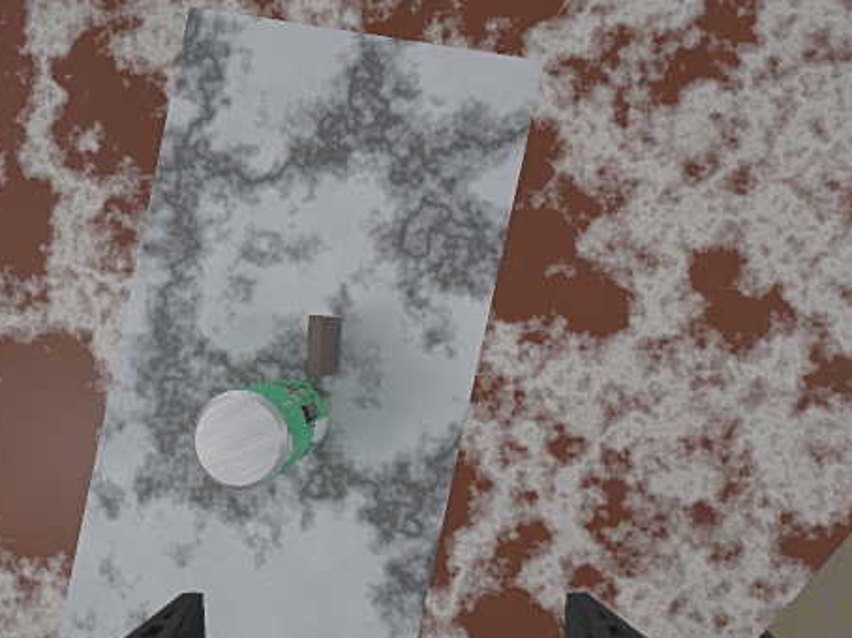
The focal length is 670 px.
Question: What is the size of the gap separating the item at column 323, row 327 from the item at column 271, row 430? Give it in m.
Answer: approximately 0.017m

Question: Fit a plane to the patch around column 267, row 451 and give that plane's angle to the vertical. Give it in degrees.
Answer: approximately 89 deg

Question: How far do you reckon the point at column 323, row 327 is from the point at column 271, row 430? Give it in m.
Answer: approximately 0.091m

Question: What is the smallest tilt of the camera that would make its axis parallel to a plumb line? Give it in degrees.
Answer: approximately 4 deg

